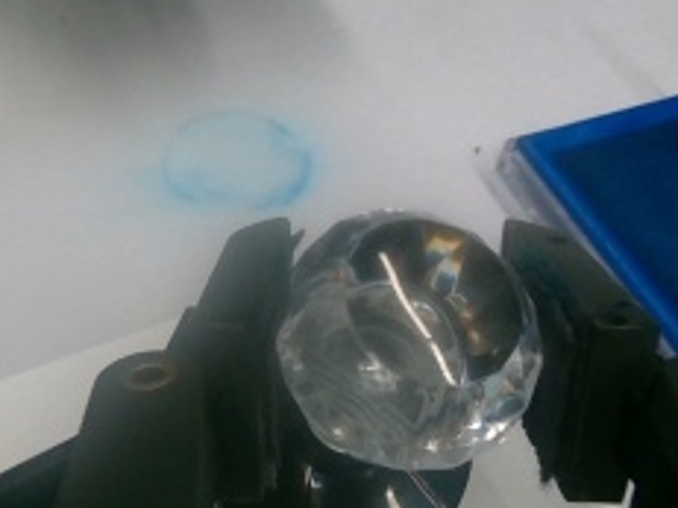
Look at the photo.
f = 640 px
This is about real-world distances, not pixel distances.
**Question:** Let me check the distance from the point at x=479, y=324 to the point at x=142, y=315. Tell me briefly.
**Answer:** They're about 4.6 in apart.

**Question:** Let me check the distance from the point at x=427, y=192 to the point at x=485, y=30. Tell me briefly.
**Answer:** They're about 3.8 in apart.

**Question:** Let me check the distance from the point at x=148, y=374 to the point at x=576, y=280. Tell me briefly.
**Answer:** They're about 2.2 in apart.

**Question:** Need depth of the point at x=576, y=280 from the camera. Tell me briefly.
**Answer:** It's roughly 3.3 in from the lens.

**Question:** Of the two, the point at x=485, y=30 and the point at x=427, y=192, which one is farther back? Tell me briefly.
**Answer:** The point at x=485, y=30 is further away.

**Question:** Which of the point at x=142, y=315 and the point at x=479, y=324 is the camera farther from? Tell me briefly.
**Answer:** The point at x=142, y=315, I'd say.

